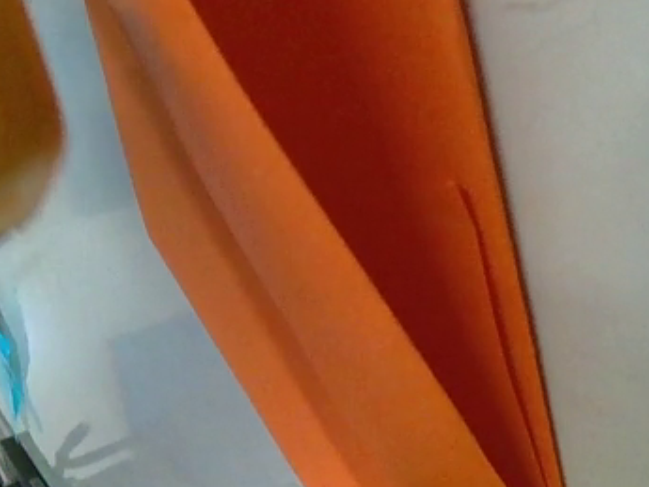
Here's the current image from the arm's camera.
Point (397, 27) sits 6.8 centimetres from the camera.
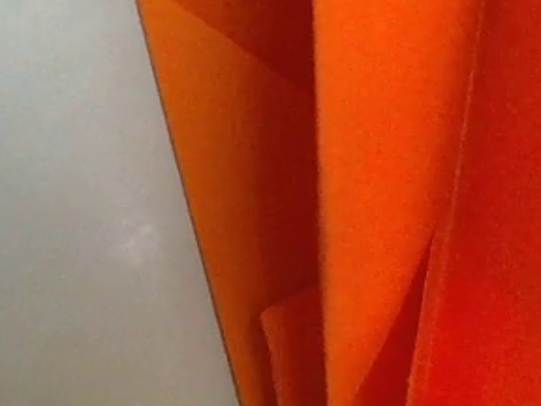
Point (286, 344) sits 9.0 centimetres from the camera.
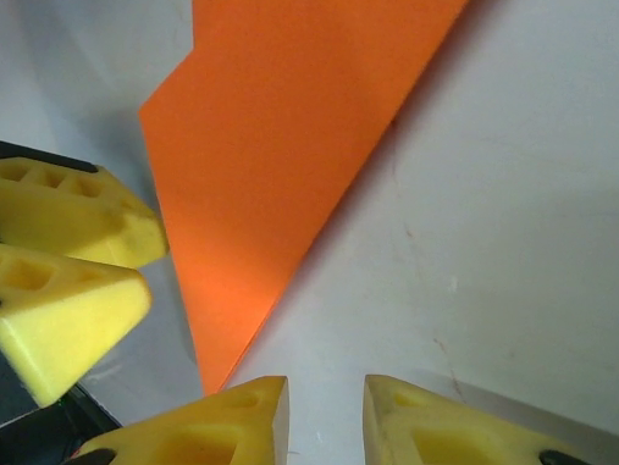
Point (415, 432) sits 7.0 centimetres from the camera.
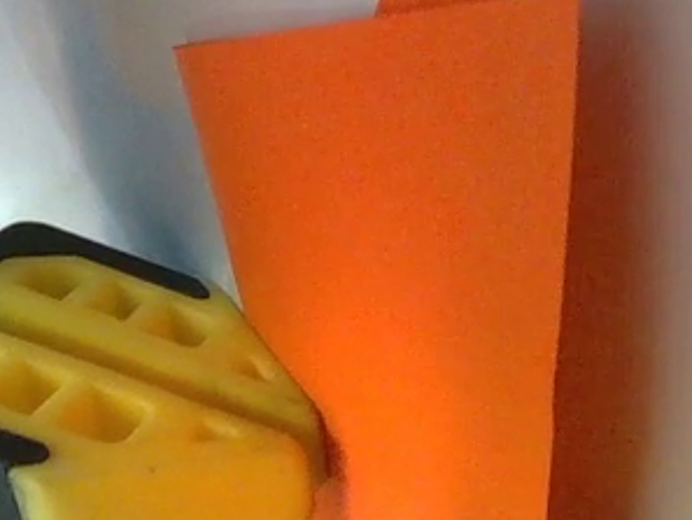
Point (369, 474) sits 11.7 centimetres from the camera.
